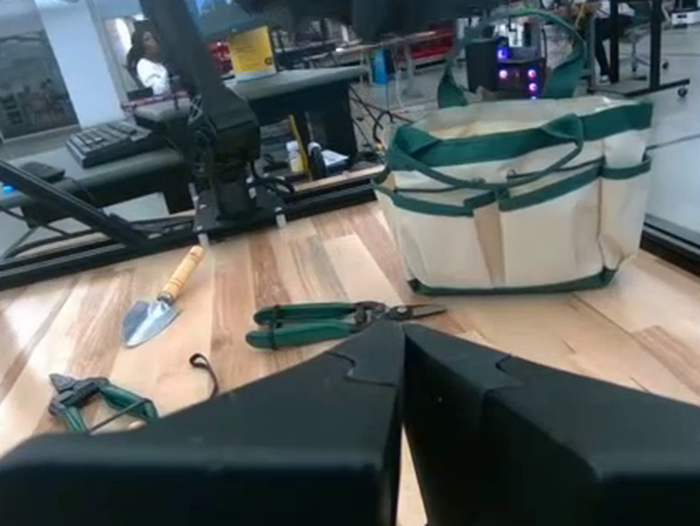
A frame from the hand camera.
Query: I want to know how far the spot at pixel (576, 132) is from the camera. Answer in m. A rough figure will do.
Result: 0.39 m
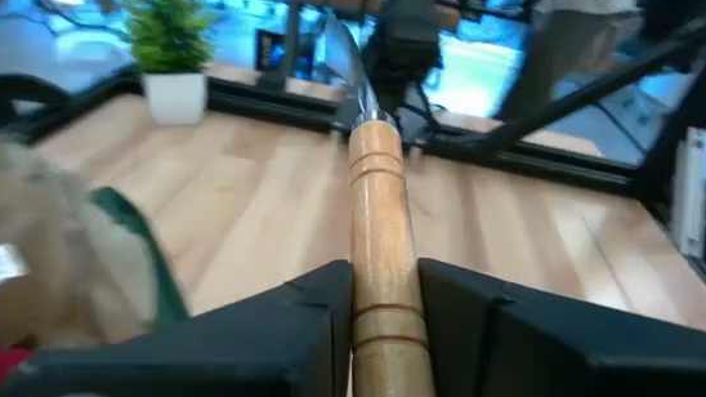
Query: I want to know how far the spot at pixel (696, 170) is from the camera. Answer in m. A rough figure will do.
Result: 0.50 m
